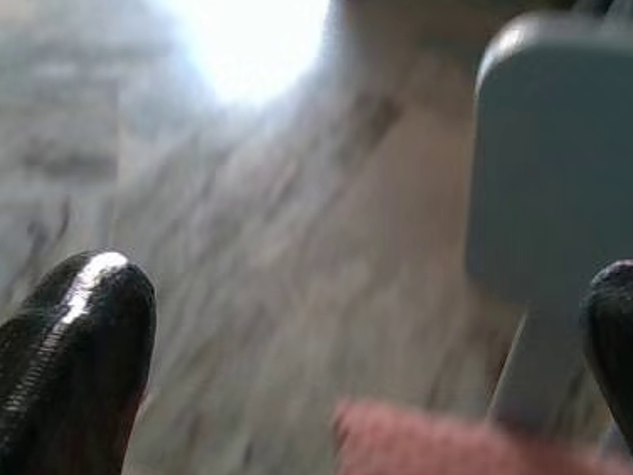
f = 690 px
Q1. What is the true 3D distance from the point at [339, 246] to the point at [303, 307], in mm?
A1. The distance is about 140 mm.

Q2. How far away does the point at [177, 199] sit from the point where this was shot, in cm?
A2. Looks like 121.1 cm.

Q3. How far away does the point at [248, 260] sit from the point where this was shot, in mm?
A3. 1118 mm.

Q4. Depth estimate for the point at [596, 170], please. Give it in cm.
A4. The depth is 39.6 cm.

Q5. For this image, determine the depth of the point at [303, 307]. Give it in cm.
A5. The point at [303, 307] sits about 105.5 cm away.

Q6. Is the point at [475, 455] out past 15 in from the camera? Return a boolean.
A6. true

